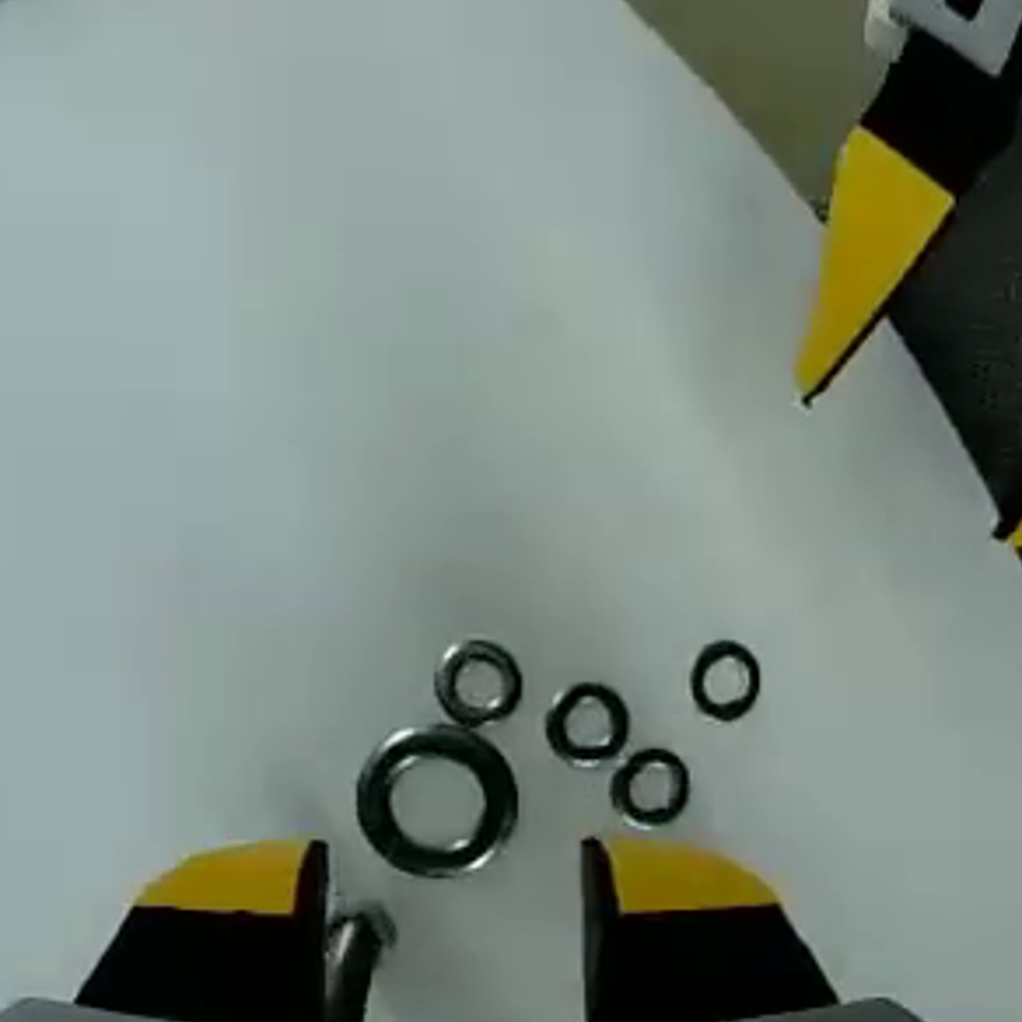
the dark steel washer located at (456, 747) camera distance ... 162 mm
gripper opening for the dark steel washer located at (456, 747) ... 36 mm
